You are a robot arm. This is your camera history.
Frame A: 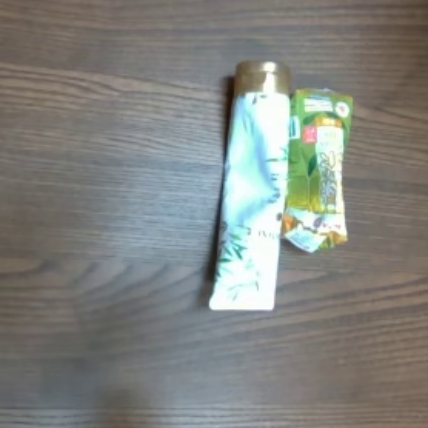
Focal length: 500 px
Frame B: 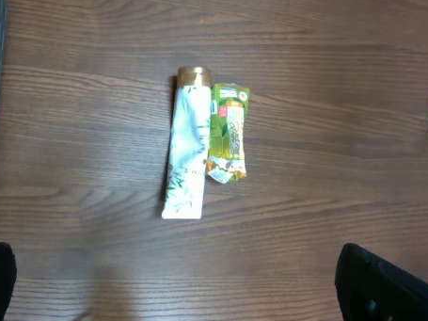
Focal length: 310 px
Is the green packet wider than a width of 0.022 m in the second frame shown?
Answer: Yep
